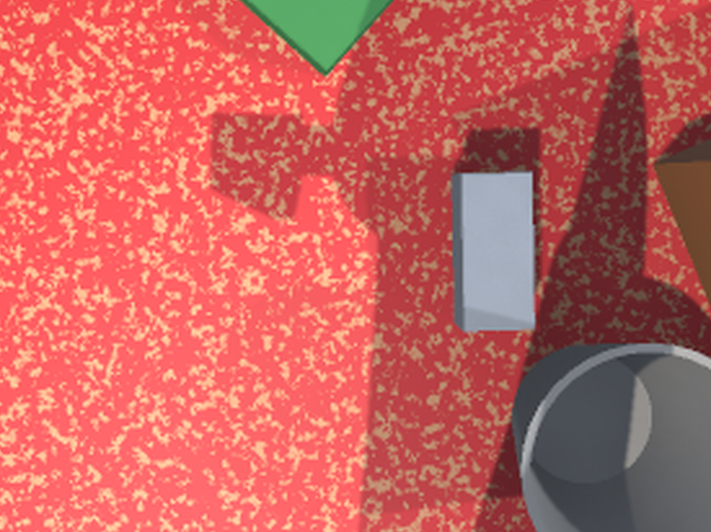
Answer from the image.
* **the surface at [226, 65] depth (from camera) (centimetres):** 42
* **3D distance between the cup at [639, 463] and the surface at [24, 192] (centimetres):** 27
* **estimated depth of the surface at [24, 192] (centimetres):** 42
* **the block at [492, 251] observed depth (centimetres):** 40
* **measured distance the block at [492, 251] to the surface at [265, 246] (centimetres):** 9
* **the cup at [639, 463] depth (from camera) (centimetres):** 43
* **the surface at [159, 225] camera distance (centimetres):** 42
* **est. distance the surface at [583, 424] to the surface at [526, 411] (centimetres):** 6
